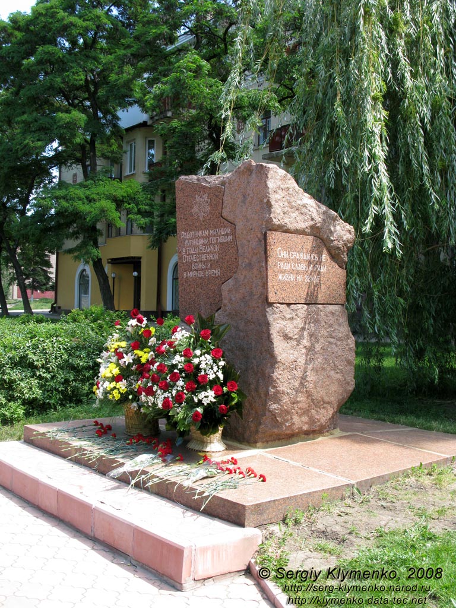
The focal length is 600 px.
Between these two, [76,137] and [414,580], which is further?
[76,137]

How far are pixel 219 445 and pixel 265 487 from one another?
2.93ft

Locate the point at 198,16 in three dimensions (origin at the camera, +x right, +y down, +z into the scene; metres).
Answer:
(-0.88, -8.62, 17.83)

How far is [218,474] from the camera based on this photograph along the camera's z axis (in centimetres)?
403

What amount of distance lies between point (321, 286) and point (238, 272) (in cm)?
80

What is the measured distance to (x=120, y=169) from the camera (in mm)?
29703

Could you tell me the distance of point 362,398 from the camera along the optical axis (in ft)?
28.5

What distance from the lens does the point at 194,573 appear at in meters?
3.10

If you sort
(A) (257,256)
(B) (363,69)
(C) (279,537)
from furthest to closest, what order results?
1. (B) (363,69)
2. (A) (257,256)
3. (C) (279,537)

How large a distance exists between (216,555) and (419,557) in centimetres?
106

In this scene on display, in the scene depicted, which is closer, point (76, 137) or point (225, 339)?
point (225, 339)

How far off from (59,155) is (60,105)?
1.97m

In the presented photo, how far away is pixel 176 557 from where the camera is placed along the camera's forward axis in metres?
3.10

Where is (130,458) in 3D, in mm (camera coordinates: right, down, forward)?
(-726, 1157, 4449)

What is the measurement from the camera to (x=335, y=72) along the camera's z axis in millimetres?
6816

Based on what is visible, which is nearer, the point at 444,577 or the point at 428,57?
the point at 444,577

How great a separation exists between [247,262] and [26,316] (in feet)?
21.2

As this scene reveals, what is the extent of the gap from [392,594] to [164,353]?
8.13 ft

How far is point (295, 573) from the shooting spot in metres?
3.04

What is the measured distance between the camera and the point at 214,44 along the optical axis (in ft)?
60.4

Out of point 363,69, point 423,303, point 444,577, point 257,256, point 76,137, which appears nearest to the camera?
point 444,577

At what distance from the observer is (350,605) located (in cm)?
271

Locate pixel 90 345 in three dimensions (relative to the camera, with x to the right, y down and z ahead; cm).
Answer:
(-181, 55, 784)
